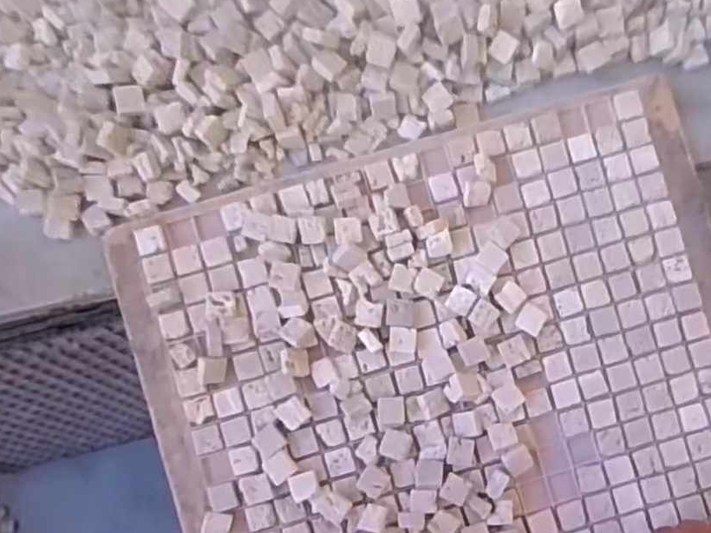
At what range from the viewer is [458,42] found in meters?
0.423

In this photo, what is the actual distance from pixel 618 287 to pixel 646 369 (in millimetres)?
51

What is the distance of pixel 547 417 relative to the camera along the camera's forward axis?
0.380 meters

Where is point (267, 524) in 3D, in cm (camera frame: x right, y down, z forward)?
(-4.9, 15.2, 39.7)

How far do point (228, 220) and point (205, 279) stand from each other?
37 mm

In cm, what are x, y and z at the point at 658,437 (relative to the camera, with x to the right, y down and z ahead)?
(17.7, 9.9, 36.3)

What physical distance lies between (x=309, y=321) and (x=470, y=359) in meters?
0.098

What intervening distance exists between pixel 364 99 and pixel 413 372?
169 millimetres

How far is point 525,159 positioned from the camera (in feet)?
1.337

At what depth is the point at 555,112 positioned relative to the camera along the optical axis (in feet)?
1.347

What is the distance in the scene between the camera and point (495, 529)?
1.213 ft

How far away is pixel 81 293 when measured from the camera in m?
0.449

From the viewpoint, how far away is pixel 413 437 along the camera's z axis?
39.1 cm

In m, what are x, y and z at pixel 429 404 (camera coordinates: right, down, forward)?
(0.045, 0.081, 0.387)

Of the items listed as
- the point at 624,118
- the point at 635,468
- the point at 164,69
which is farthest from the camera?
the point at 164,69

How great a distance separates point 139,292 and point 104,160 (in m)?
0.080

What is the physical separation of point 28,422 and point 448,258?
569mm

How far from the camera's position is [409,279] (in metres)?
0.400

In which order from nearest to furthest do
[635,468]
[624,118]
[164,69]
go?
[635,468] < [624,118] < [164,69]

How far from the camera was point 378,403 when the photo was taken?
393 millimetres

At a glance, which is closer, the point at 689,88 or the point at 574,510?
the point at 574,510

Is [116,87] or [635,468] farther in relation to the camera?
[116,87]

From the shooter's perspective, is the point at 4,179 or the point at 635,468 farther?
the point at 4,179
